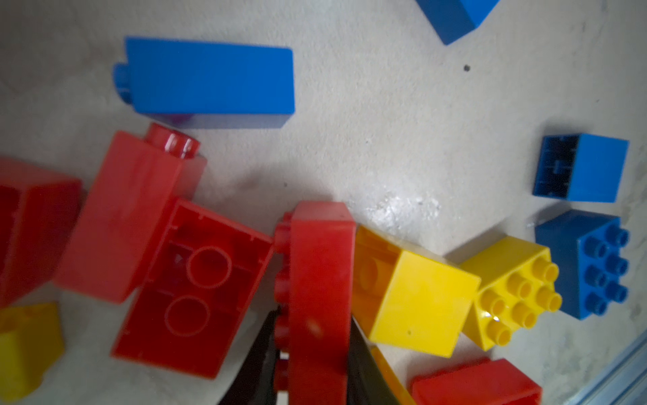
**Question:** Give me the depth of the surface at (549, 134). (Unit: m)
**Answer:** Maybe 0.12m.

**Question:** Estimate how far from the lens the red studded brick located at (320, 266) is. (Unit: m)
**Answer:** The camera is 0.07m from the red studded brick located at (320, 266).

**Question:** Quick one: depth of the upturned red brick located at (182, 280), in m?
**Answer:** Roughly 0.07m from the viewpoint.

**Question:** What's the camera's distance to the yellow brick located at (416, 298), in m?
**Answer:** Looks like 0.08m.

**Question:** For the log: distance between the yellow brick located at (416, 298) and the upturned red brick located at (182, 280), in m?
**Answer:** 0.08m or so.

